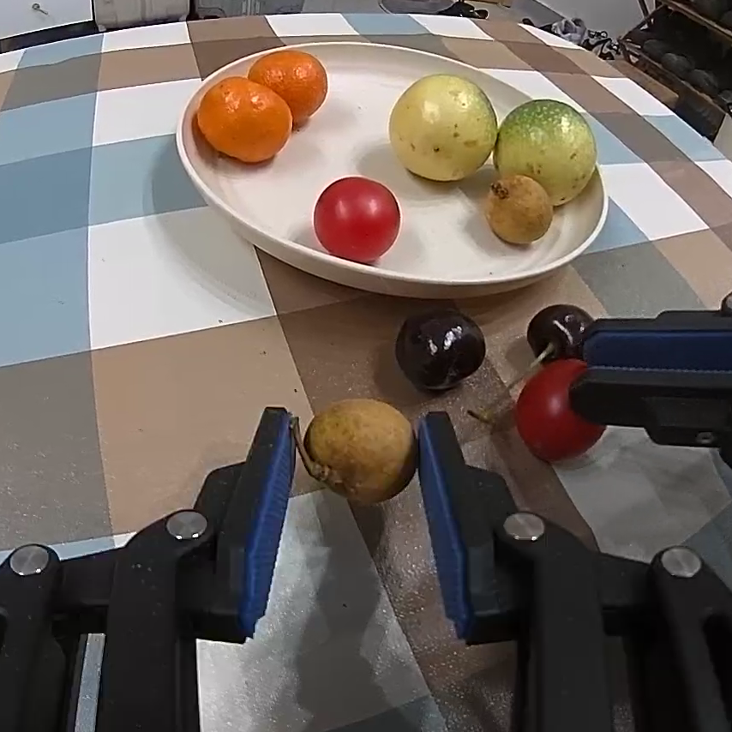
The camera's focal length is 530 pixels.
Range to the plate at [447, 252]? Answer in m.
The plate at [447, 252] sits about 0.233 meters away.
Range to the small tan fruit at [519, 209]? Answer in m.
The small tan fruit at [519, 209] sits about 0.224 meters away.
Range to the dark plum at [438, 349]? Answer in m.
The dark plum at [438, 349] sits about 0.175 meters away.
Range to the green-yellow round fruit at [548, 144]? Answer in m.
The green-yellow round fruit at [548, 144] sits about 0.233 meters away.
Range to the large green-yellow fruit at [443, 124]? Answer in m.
The large green-yellow fruit at [443, 124] sits about 0.233 meters away.
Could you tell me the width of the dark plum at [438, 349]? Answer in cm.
The dark plum at [438, 349]: about 3.0 centimeters.
